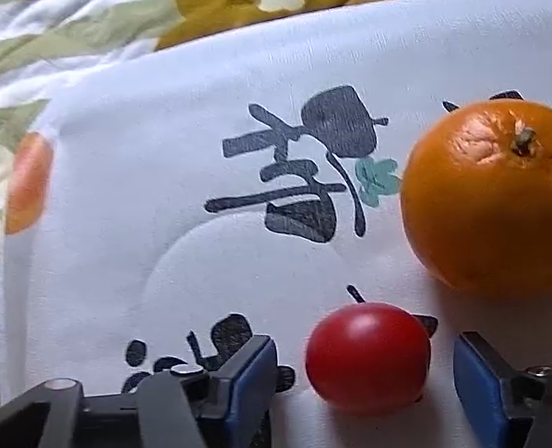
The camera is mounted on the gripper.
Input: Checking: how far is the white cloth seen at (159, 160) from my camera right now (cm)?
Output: 22 cm
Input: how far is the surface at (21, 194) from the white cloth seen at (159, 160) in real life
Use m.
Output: 0.06 m
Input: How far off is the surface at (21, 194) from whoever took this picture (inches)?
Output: 9 in
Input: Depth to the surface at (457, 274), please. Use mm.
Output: 149 mm
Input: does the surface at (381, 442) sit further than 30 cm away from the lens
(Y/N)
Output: N
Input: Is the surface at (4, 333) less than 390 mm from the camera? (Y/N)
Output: Y
